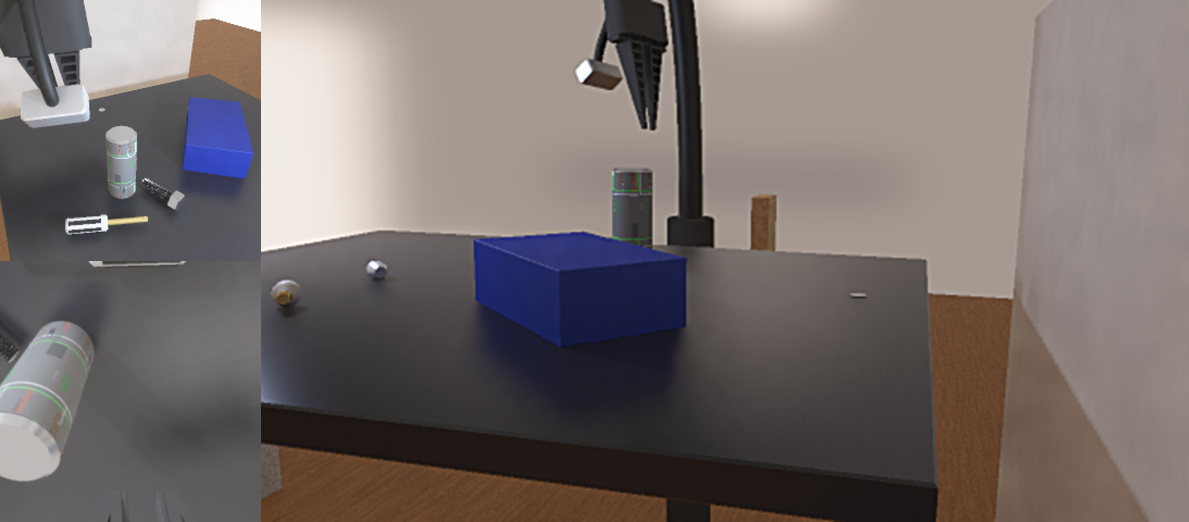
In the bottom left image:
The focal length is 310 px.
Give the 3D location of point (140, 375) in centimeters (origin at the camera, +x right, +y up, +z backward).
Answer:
(0.9, 1.4, -29.1)

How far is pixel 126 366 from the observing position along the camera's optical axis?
0.29m

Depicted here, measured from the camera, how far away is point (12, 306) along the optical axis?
260 millimetres

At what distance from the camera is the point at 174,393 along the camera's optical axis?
0.30 metres

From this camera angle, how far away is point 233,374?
28.5 centimetres

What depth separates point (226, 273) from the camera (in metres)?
0.24

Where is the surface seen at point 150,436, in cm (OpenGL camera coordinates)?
(2.1, -4.8, -33.3)

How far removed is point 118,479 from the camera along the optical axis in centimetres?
37.5

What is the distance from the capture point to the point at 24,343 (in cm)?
27.9

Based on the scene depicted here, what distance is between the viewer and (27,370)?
19.2cm

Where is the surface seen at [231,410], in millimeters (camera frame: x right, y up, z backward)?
(98, -19, -307)

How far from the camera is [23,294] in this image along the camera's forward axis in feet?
0.83
